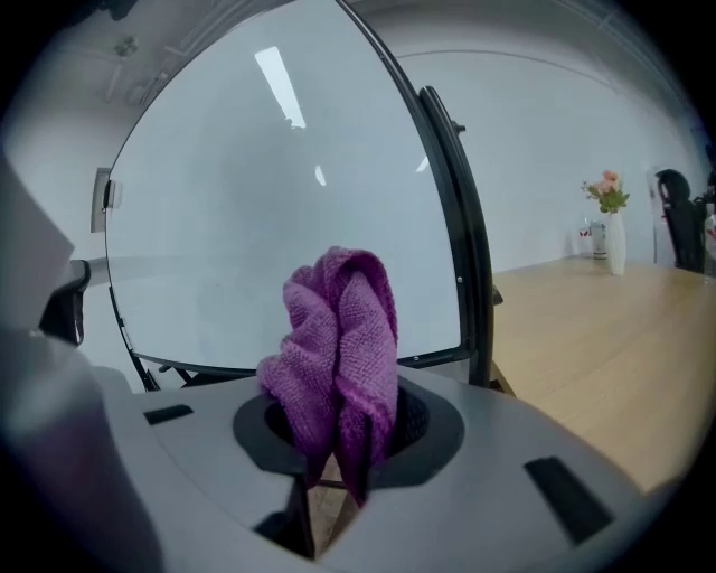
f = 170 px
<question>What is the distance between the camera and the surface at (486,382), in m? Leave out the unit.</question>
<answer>0.166</answer>
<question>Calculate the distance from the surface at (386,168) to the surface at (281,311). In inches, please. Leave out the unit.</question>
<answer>8.0</answer>
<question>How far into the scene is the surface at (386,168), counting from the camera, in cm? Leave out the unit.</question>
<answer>15.0</answer>
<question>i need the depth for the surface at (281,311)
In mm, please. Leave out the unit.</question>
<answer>199</answer>
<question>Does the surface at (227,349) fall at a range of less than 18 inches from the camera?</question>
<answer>Yes.</answer>
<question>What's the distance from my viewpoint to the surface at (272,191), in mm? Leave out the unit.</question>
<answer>174</answer>
